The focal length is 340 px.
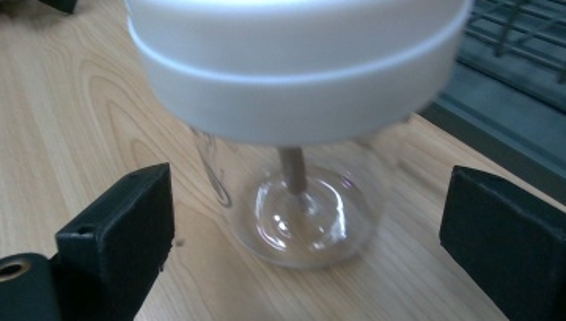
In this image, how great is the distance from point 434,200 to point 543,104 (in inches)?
2.88

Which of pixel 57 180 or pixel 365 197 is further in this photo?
pixel 57 180

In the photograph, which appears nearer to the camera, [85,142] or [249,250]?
[249,250]

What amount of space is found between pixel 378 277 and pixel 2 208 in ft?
0.64

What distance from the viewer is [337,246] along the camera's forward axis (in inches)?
5.72

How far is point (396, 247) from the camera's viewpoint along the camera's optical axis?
14.8 cm

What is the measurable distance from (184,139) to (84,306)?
0.15m

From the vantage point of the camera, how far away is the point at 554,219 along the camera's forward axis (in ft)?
0.22

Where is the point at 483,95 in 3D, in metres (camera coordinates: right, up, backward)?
(0.105, 0.034, -0.182)

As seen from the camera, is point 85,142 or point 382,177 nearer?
point 382,177

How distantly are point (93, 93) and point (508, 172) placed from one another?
262 mm

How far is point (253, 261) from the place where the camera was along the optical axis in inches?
5.80

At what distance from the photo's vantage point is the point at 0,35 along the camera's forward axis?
31.4 cm

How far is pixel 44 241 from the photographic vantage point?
0.531 feet

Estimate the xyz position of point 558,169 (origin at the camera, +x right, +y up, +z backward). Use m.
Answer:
(0.122, -0.004, -0.153)

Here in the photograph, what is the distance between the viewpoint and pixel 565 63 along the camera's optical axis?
18.0cm

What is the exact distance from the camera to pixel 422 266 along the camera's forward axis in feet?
0.46

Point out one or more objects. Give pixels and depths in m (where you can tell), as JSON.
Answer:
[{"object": "jar", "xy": [297, 98]}, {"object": "basket", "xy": [538, 81], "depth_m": 0.177}]
